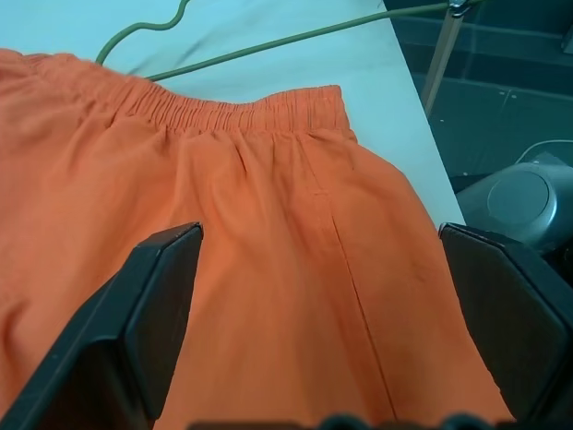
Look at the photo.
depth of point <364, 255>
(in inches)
Around 7.0 in.
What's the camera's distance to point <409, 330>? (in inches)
Around 6.2 in.
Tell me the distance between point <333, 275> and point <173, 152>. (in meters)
Around 0.118 m.
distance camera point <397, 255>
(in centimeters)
Around 17.7 cm.
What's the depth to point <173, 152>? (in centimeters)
Around 21.5 cm.
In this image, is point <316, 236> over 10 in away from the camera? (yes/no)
No.
